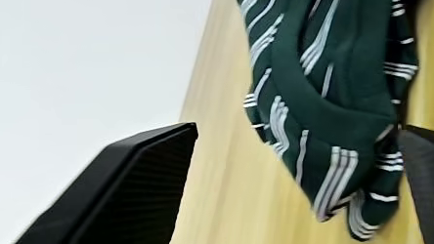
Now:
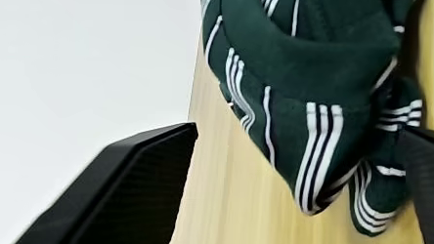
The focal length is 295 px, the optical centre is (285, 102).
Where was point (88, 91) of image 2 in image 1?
[85, 79]
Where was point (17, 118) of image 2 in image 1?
[10, 97]
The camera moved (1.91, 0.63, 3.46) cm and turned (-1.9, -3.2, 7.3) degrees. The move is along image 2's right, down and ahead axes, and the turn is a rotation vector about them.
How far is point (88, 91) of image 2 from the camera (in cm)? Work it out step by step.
Match in image 1: (85, 79)
Lens distortion: small
Corrected for the turn = (85, 79) rotated by (1.9, 3.2, -7.3) degrees = (106, 94)
Parallax in x = 106 - 88 = 18 px
Pixels from centre = 106 - 285 = -179 px
Depth = (focal length · move right - pixels from centre · move ahead) / parallax = (295 · 1.91 - (-179) · 3.46) / 18 = (563.45 - (-619.34)) / 18 = 1182.79 / 18 = 65.7 cm
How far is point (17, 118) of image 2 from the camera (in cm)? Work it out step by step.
Match in image 1: (10, 97)
Lens distortion: small
Corrected for the turn = (10, 97) rotated by (1.9, 3.2, -7.3) degrees = (40, 120)
Parallax in x = 40 - 17 = 23 px
Pixels from centre = 40 - 285 = -245 px
Depth = (focal length · move right - pixels from centre · move ahead) / parallax = (295 · 1.91 - (-245) · 3.46) / 23 = (563.45 - (-847.7)) / 23 = 1411.15 / 23 = 61.4 cm
